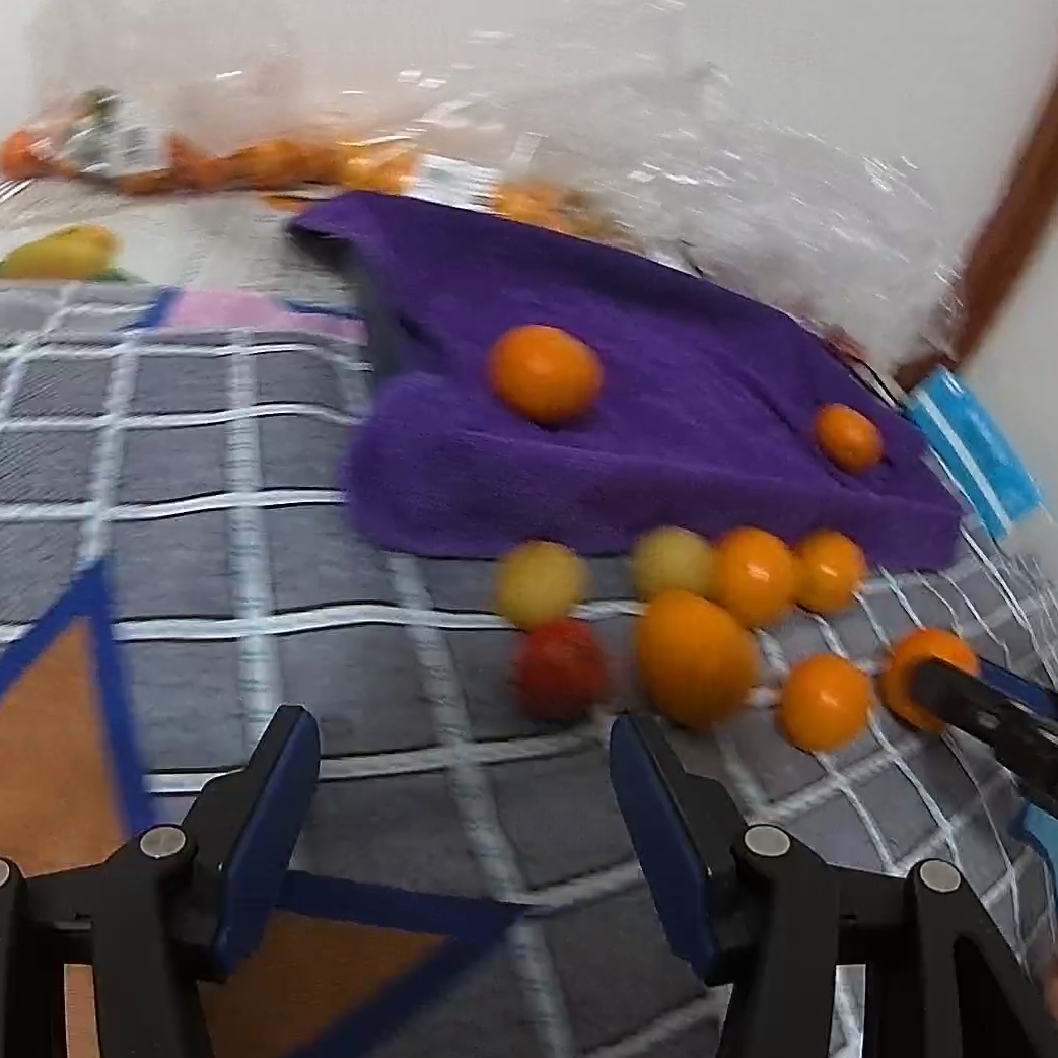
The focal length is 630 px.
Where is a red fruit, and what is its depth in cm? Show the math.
Position in the image: (560, 681)
Endpoints: (544, 624), (574, 722)
Apparent size = sqrt((574 - 544)**2 + (722 - 624)**2) = 102 px
Physical size ~ 2.5 cm
Distance from the camera = focal length * physical size / apparent size = 630 * 2.5 / 102 = 15.4 cm
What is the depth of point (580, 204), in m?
0.398
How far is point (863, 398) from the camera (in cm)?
34.1
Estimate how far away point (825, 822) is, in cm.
15.3
